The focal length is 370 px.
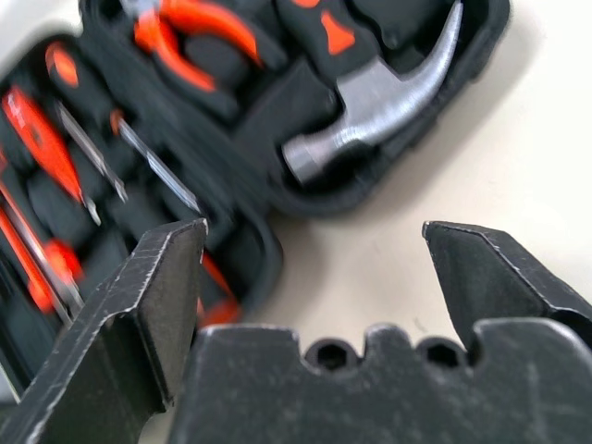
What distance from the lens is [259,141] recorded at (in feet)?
0.566

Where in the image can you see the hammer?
(389, 97)

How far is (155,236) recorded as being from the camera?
0.078 metres

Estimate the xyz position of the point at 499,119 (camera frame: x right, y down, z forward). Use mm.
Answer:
(94, -46, 164)

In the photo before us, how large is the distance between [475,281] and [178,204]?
141 millimetres

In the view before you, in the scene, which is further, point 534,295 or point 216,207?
point 216,207

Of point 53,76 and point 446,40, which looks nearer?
point 446,40

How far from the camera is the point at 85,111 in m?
0.214

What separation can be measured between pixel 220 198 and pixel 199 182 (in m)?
0.016

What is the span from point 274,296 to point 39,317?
0.410 ft

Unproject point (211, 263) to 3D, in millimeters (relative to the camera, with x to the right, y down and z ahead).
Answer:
(-37, 20, 167)

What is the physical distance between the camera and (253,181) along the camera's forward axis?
0.169 metres

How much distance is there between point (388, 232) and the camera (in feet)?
0.543

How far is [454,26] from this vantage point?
173 millimetres

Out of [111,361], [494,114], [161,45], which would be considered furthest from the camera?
[161,45]

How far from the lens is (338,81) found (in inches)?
6.77

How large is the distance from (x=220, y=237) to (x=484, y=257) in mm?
120

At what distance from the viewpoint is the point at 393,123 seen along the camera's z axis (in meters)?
0.166
